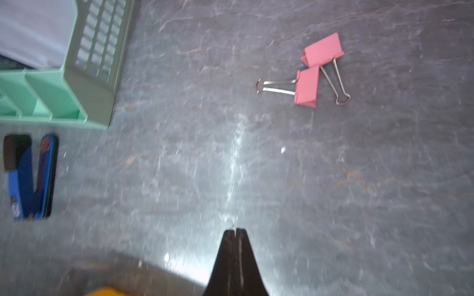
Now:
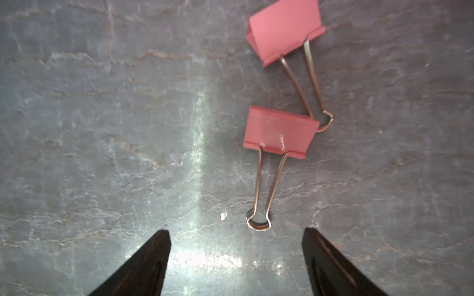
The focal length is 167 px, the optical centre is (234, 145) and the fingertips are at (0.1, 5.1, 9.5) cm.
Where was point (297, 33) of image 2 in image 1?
[329, 55]
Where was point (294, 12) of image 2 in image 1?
[327, 45]
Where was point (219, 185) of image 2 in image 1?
[282, 132]
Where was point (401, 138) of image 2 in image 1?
[397, 110]
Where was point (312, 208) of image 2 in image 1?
[339, 149]
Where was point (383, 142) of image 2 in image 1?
[384, 113]
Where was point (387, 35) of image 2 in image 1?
[383, 56]
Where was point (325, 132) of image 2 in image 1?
[346, 106]
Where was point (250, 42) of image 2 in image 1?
[303, 60]
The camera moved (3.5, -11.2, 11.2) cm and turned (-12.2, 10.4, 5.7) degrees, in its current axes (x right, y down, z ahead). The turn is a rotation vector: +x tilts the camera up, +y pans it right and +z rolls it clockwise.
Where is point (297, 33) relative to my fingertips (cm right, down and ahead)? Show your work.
In image 1: (329, 55)
Lens distortion: small, but non-square pixels can throw off triangulation
Depth by eye ≈ 12.3 cm
Right of the camera ≈ 4.7 cm
Down from the camera ≈ -7.7 cm
Offset = (right, down, depth) − fingertips = (4.7, -7.7, 12.3) − (0.1, 5.1, 9.5) = (4.6, -12.8, 2.8) cm
Between the fingers? no
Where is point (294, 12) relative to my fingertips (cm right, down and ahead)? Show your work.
In image 1: (327, 45)
Lens distortion: small, but non-square pixels can throw off triangulation
Depth by eye ≈ 11.8 cm
Right of the camera ≈ 4.3 cm
Down from the camera ≈ -8.8 cm
Offset = (right, down, depth) − fingertips = (4.3, -8.8, 11.8) − (0.1, 5.1, 9.5) = (4.2, -13.9, 2.3) cm
Between the fingers? no
